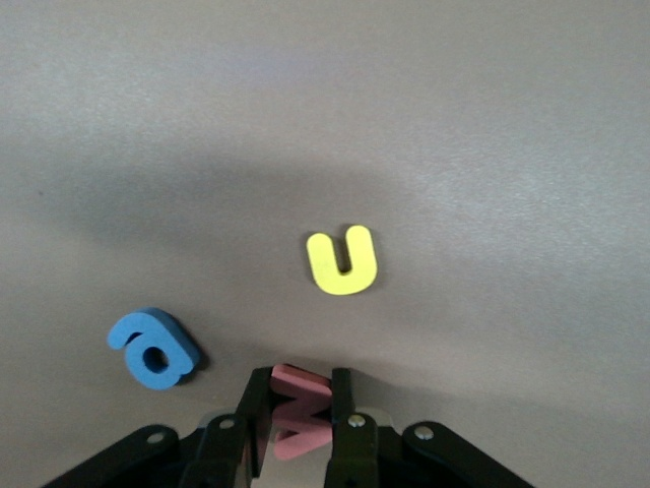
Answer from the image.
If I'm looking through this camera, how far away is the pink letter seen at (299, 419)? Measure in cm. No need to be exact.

Close to 15 centimetres.

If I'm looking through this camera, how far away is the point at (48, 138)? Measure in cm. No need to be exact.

Close to 15 centimetres.

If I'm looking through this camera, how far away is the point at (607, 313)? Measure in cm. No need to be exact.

Close to 15 centimetres.

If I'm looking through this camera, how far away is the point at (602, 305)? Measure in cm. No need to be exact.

Close to 15 centimetres.

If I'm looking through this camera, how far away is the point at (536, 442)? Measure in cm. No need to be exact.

Close to 16 centimetres.

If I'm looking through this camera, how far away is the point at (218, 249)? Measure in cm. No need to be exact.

Close to 15 centimetres.

